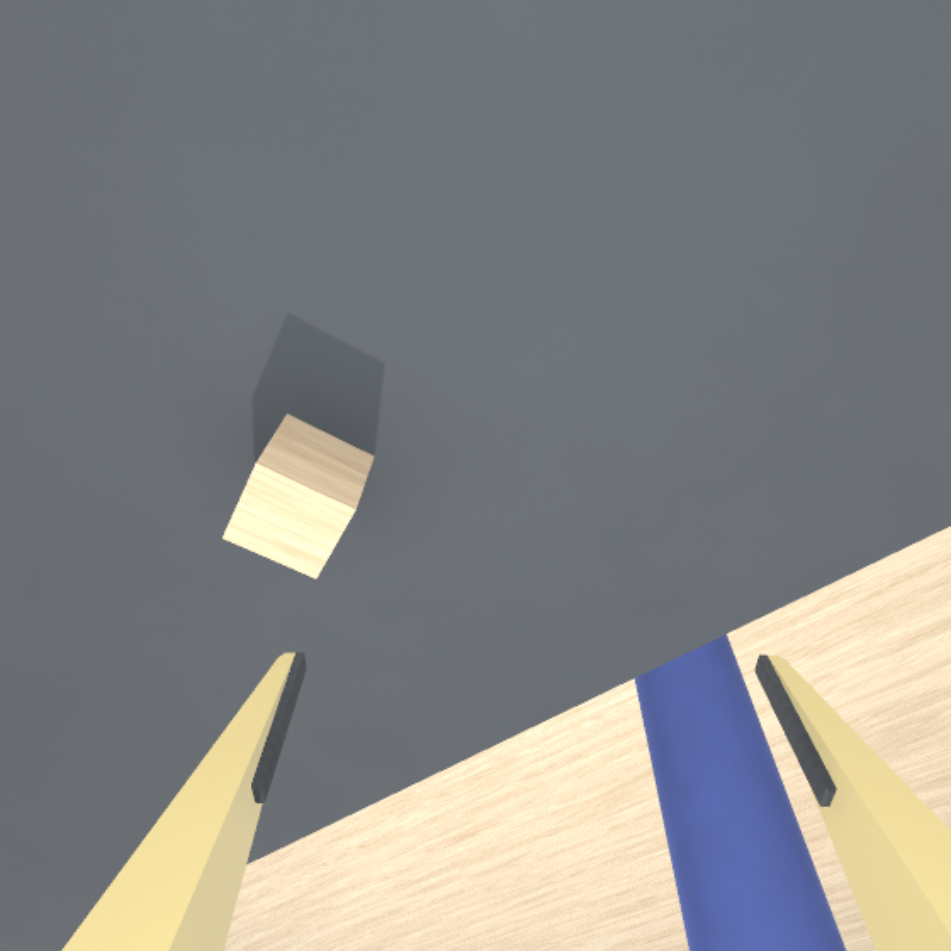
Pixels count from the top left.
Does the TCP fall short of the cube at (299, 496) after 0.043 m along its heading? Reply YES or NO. YES
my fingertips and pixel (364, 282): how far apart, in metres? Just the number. 0.120
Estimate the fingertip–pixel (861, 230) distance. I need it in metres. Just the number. 0.148
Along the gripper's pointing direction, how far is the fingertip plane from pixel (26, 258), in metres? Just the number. 0.104
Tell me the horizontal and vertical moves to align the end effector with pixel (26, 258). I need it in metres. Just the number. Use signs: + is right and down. [-0.143, -0.055]
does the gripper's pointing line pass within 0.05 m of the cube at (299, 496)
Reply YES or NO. NO
